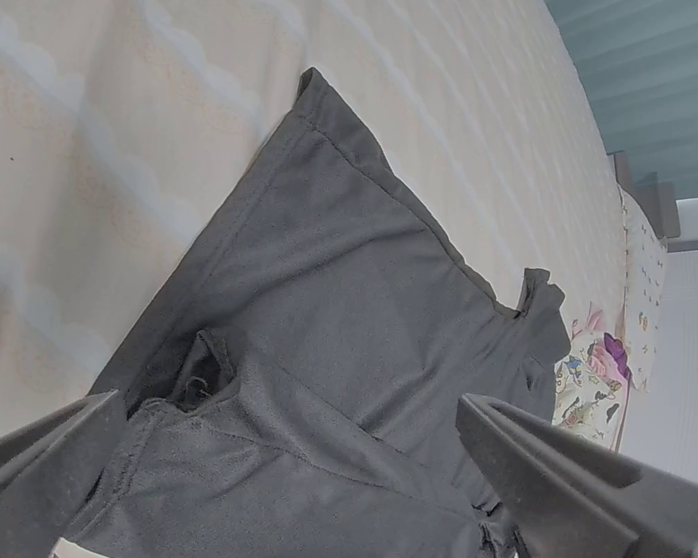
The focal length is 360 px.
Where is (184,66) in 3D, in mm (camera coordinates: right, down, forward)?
(-87, -114, 161)

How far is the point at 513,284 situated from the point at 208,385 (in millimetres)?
391

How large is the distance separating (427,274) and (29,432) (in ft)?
0.899

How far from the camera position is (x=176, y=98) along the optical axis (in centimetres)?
15.9

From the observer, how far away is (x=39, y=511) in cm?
4.9

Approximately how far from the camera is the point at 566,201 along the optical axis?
671mm

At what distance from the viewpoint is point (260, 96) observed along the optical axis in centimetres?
19.5

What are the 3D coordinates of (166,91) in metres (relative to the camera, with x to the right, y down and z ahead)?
(-0.093, -0.096, 0.156)

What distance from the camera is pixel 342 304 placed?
0.768 ft

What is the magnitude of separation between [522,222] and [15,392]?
1.762ft

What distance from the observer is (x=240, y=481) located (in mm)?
186

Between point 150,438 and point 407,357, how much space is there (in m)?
0.188

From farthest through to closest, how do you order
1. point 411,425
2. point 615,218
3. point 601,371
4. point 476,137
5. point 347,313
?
point 615,218
point 601,371
point 476,137
point 411,425
point 347,313

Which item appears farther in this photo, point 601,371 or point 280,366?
point 601,371

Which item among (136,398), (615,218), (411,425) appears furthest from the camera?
(615,218)

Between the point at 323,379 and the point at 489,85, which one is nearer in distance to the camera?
the point at 323,379

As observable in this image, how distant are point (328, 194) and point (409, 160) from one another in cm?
10.6

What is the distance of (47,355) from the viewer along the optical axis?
0.398 feet

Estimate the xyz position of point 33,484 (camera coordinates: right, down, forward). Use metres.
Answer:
(-0.056, 0.041, 0.048)

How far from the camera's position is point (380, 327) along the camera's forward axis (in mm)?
259

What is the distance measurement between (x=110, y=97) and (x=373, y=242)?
18.5 centimetres

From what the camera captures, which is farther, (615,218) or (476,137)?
(615,218)

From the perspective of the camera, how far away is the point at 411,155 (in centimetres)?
29.8
